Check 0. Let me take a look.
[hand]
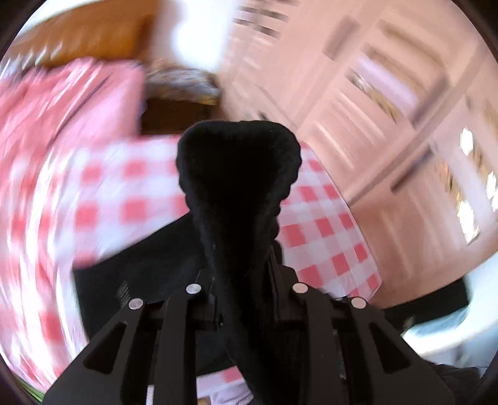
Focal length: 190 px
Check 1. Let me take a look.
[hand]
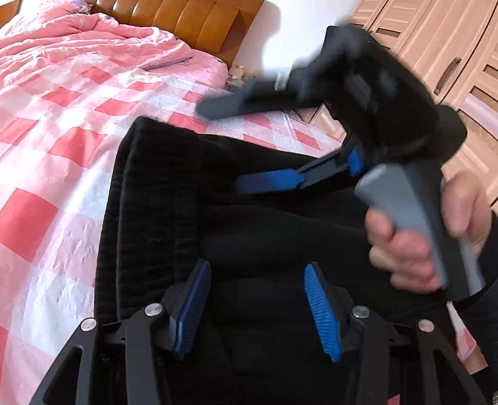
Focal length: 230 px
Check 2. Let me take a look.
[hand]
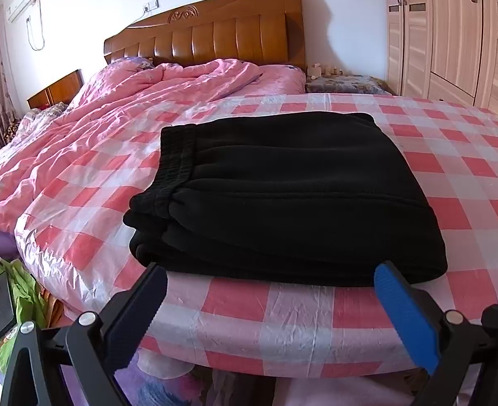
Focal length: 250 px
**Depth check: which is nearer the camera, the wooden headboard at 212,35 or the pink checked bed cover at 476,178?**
The pink checked bed cover.

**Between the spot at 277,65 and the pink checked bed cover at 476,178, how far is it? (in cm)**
150.0 centimeters.

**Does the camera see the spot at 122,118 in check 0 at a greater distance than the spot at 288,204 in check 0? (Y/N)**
Y.

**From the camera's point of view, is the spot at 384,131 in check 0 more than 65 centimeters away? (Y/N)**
N.

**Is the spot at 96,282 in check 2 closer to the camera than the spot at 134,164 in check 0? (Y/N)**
Y.

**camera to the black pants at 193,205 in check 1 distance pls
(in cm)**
12.3 centimeters.

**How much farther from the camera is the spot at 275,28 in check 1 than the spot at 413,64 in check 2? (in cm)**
33.3 centimeters.

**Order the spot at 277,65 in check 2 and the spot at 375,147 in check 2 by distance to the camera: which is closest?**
The spot at 375,147 in check 2.

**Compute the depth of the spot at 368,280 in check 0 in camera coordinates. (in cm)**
43.9 centimeters.

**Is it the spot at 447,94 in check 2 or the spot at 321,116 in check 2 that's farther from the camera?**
The spot at 447,94 in check 2.

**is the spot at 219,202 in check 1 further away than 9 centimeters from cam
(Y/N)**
Y.

